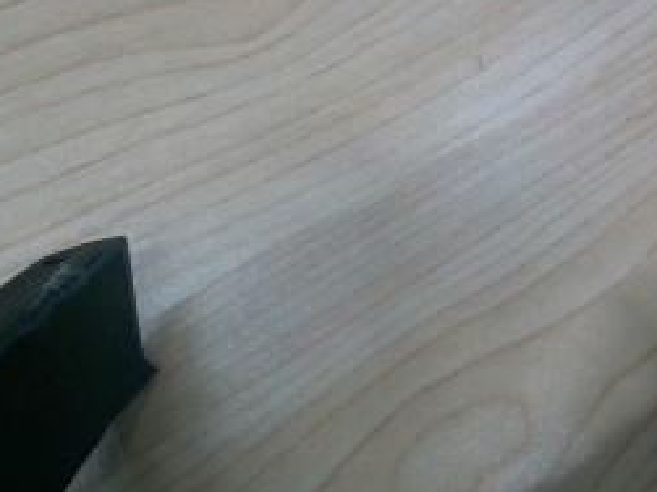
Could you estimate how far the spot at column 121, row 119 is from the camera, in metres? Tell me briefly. In camera coordinates, the spot at column 121, row 119 has a depth of 0.12 metres.
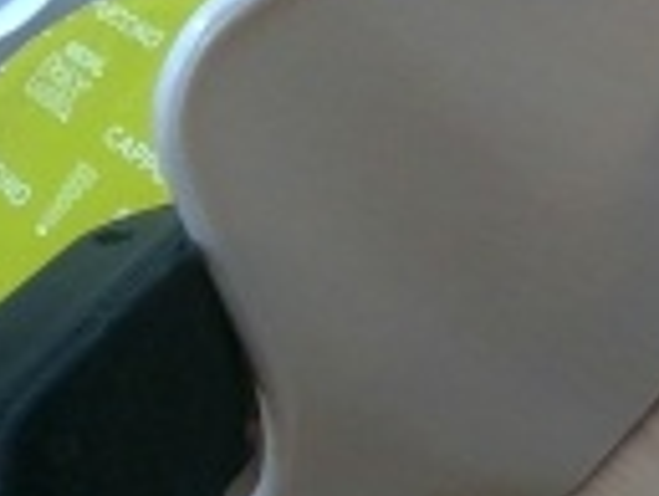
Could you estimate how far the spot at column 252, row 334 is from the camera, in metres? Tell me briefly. In camera coordinates, the spot at column 252, row 334 has a depth of 0.10 metres.
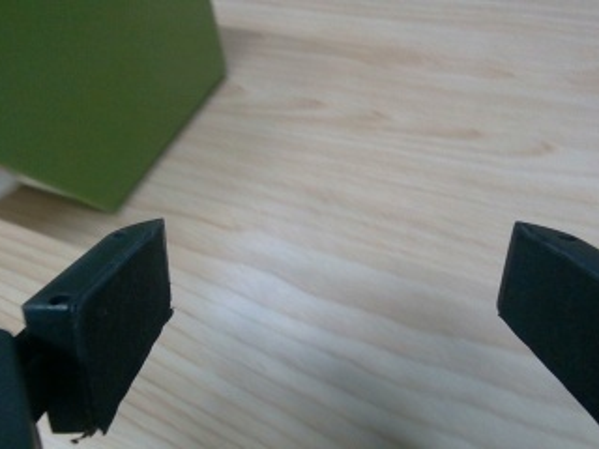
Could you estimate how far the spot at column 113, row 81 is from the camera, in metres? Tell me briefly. In camera coordinates, the spot at column 113, row 81 has a depth of 0.17 metres.
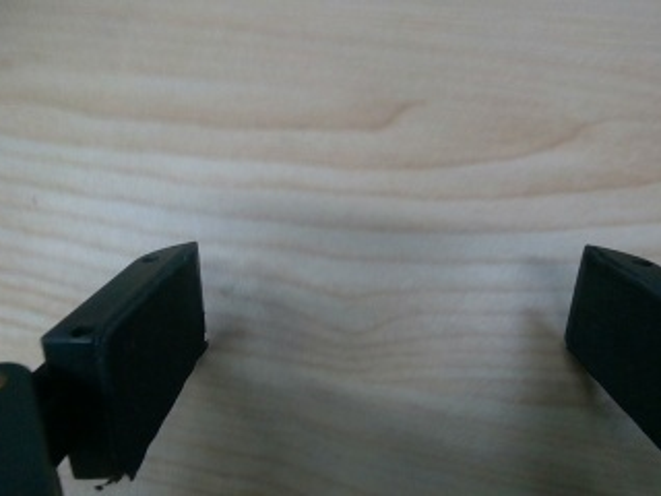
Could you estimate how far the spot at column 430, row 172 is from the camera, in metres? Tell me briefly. In camera coordinates, the spot at column 430, row 172 has a depth of 0.12 metres.
